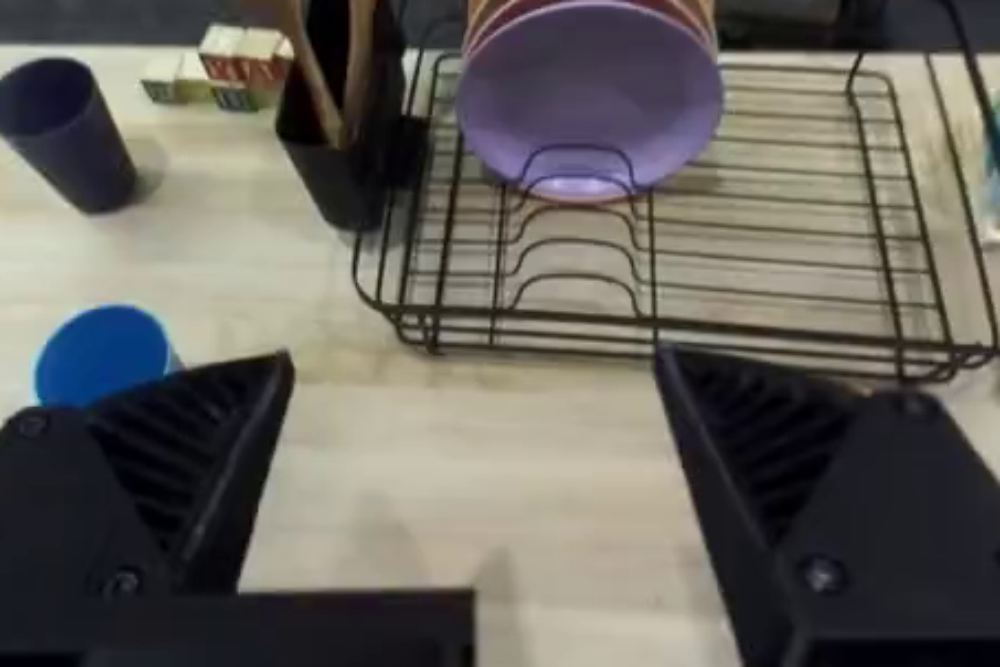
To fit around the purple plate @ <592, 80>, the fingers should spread 0.173 m.
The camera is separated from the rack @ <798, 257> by 0.584 m.
